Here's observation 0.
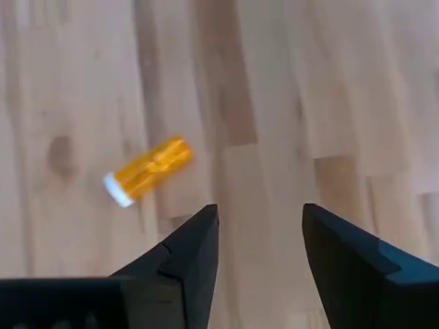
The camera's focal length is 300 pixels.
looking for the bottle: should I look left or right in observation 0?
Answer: left
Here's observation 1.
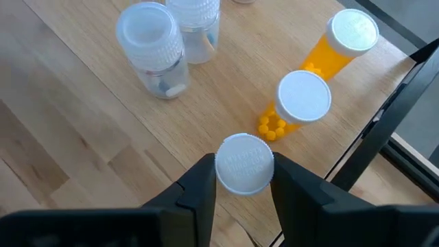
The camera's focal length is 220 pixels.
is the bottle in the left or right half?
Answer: right
